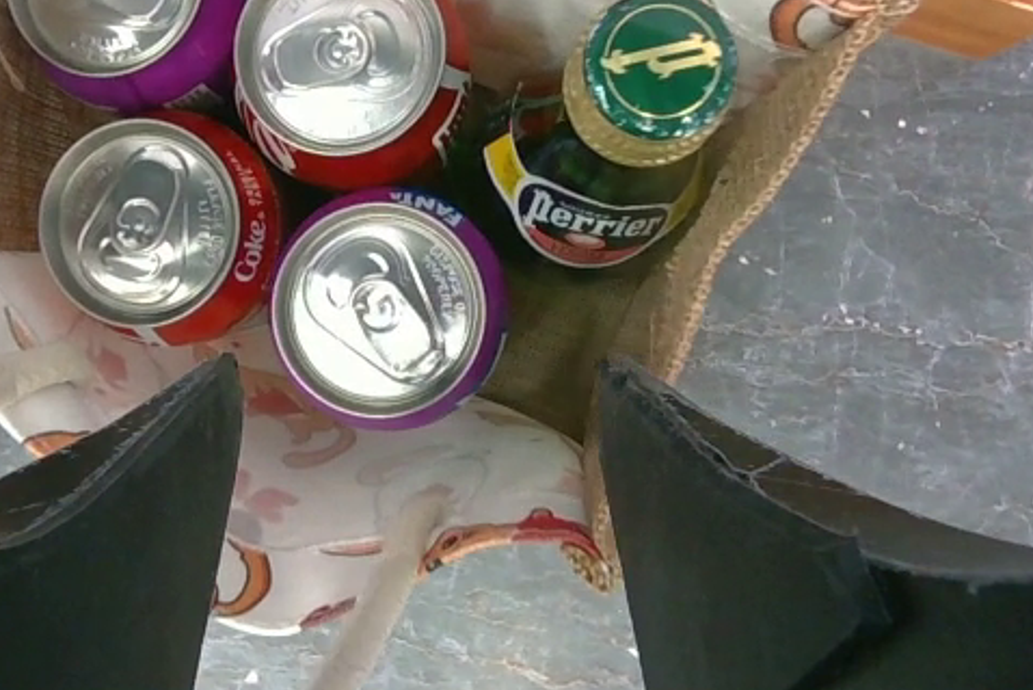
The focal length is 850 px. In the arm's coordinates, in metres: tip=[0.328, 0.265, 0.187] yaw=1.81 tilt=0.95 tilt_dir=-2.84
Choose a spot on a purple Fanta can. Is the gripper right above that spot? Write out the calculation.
Purple Fanta can: pixel (390, 295)
Spot straight below the gripper: (438, 375)
Error right in the image ≈ -0.012 m
Error up in the image ≈ 0.019 m
Image right, in the arm's axes = (cos(yaw), sin(yaw)) = (cos(1.81), sin(1.81)) = (-0.237, 0.972)
Image up, in the arm's axes = (-sin(yaw), cos(yaw)) = (-0.972, -0.237)
Move = error right × image right + error up × image up = -0.012 × (-0.237, 0.972) + 0.019 × (-0.972, -0.237) = (-0.016, -0.016) m
Goal = tip + move = (0.328, 0.265) + (-0.016, -0.016) = (0.312, 0.249) m
Length of the move = √((-0.016)² + (-0.016)²) = 0.023 m
Lined up (within 0.02 m)? 0.023 ≥ 0.02, so no
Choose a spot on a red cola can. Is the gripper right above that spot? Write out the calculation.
Red cola can: pixel (351, 50)
Spot straight below the gripper: (438, 375)
Error right in the image ≈ -0.022 m
Error up in the image ≈ 0.080 m
Image right, in the arm's axes = (cos(yaw), sin(yaw)) = (cos(1.81), sin(1.81)) = (-0.237, 0.972)
Image up, in the arm's axes = (-sin(yaw), cos(yaw)) = (-0.972, -0.237)
Move = error right × image right + error up × image up = -0.022 × (-0.237, 0.972) + 0.080 × (-0.972, -0.237) = (-0.073, -0.040) m
Goal = tip + move = (0.328, 0.265) + (-0.073, -0.040) = (0.255, 0.225) m
Length of the move = √((-0.073)² + (-0.040)²) = 0.083 m
Lined up (within 0.02 m)? 0.083 ≥ 0.02, so no
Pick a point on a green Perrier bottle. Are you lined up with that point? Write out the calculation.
Green Perrier bottle: pixel (658, 85)
Spot straight below the gripper: (438, 375)
Error right in the image ≈ 0.040 m
Error up in the image ≈ 0.048 m
Image right, in the arm's axes = (cos(yaw), sin(yaw)) = (cos(1.81), sin(1.81)) = (-0.237, 0.972)
Image up, in the arm's axes = (-sin(yaw), cos(yaw)) = (-0.972, -0.237)
Move = error right × image right + error up × image up = 0.040 × (-0.237, 0.972) + 0.048 × (-0.972, -0.237) = (-0.056, 0.028) m
Goal = tip + move = (0.328, 0.265) + (-0.056, 0.028) = (0.272, 0.293) m
Length of the move = √((-0.056)² + 0.028²) = 0.063 m
Lined up (within 0.02 m)? 0.063 ≥ 0.02, so no
